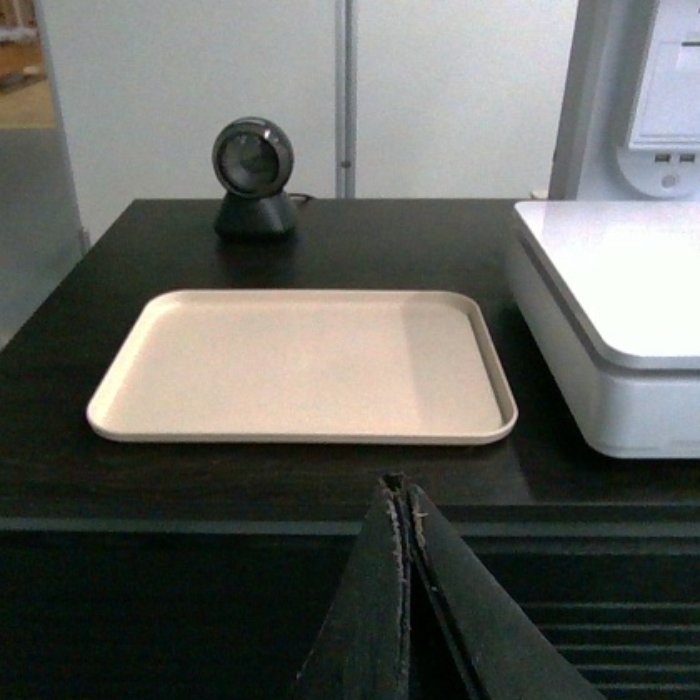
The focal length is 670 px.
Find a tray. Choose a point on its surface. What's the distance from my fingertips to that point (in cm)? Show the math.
Where the fingertips would meet: pixel (397, 499), depth ≈ 10.0 cm
Tray: pixel (372, 367), depth ≈ 53.2 cm
Ahead = object depth − fingertip depth = 53.2 − 10.0 = 43.2 cm
Right of the fingertips ≈ 1.8 cm
Down from the fingertips ≈ -0.7 cm
Straight-line distance = √(ahead² + right² + down²) = √(43.2² + 1.8² + (-0.7)²) = 43.2 cm
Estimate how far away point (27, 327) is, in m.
0.600
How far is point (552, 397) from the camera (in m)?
0.492
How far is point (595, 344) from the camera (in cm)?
40.4
